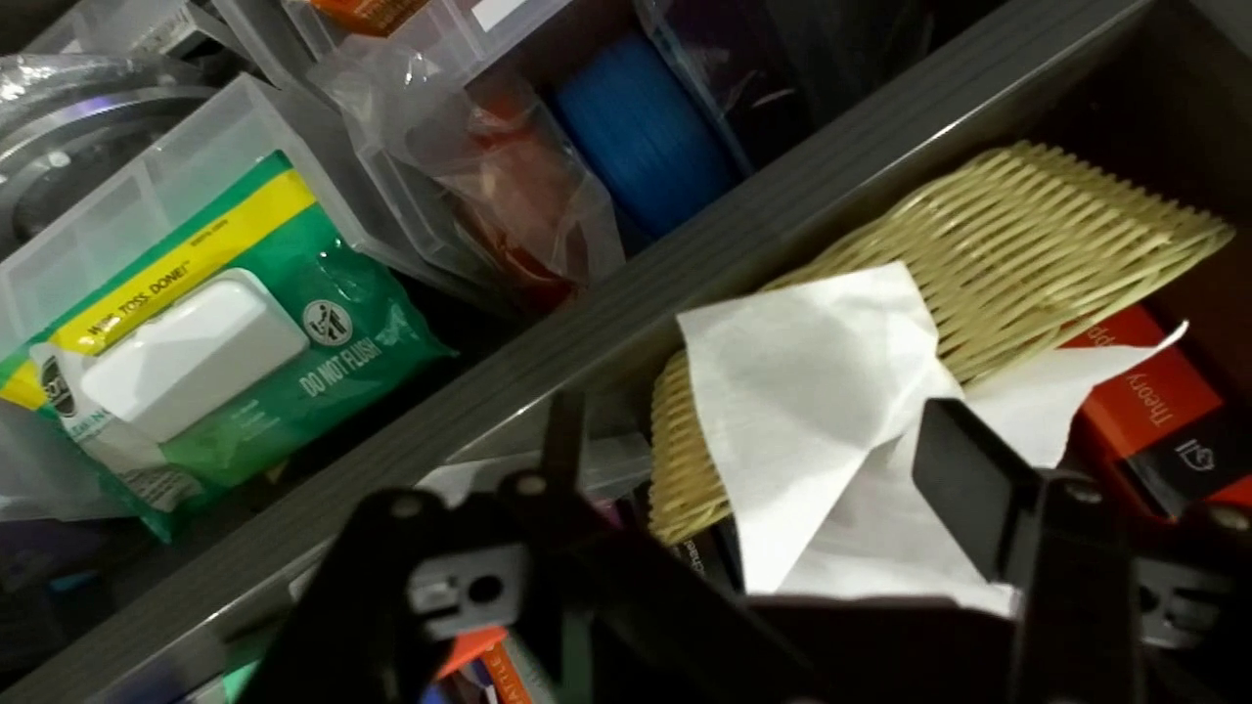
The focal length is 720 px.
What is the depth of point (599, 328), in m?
0.250
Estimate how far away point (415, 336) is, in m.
0.421
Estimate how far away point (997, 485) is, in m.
0.132
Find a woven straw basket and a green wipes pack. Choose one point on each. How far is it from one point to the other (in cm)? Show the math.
Woven straw basket: pixel (1032, 241), depth ≈ 21.8 cm
Green wipes pack: pixel (254, 330), depth ≈ 39.9 cm
Offset in the image plane ≈ 33.1 cm
Depth offset = 39.9 − 21.8 = 18.1 cm
Total distance = √(offset in the image plane² + depth offset²) = √(33.1² + 18.1²) = 37.7 cm
